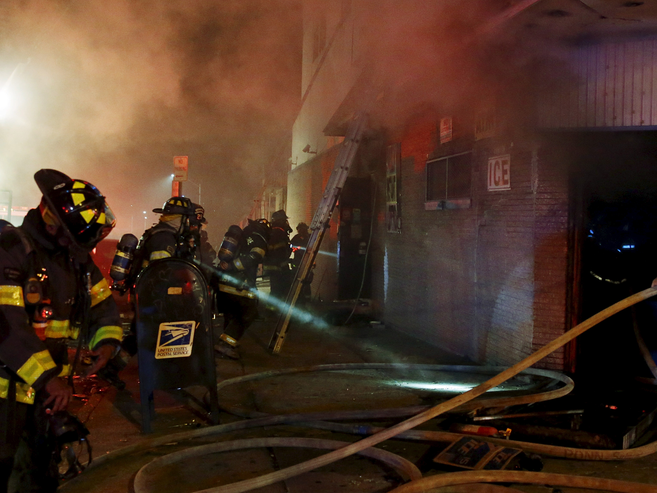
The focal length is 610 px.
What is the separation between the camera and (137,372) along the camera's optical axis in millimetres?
6663

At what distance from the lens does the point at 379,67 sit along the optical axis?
8065 millimetres

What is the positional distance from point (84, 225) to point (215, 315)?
6.57m

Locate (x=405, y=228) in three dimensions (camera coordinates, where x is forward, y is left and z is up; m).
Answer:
(9.06, -1.16, 0.27)

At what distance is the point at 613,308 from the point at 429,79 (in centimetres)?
409

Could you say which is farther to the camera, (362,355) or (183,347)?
(362,355)

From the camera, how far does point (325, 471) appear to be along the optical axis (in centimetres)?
383

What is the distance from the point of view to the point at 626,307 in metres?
4.22

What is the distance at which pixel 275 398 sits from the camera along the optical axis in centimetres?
552

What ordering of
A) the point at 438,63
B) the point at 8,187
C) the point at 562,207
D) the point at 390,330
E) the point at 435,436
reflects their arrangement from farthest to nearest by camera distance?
the point at 8,187, the point at 390,330, the point at 438,63, the point at 562,207, the point at 435,436

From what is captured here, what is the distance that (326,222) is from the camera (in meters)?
7.54

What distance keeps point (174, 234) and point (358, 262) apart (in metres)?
5.89

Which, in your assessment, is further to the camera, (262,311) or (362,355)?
(262,311)

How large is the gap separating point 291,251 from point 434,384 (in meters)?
4.84

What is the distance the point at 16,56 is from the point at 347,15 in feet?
26.7

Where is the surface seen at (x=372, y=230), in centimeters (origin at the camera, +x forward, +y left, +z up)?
(1068, -78, 28)

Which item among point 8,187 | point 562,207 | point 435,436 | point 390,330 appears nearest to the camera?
point 435,436

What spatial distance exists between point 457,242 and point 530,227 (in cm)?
150

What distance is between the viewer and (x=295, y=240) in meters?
12.3

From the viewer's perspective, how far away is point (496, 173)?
653 centimetres

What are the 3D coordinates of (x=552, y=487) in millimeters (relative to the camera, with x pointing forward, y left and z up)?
(3508, -1291, -1388)

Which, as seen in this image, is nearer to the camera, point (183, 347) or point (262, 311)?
point (183, 347)

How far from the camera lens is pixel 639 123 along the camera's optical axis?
17.6 feet
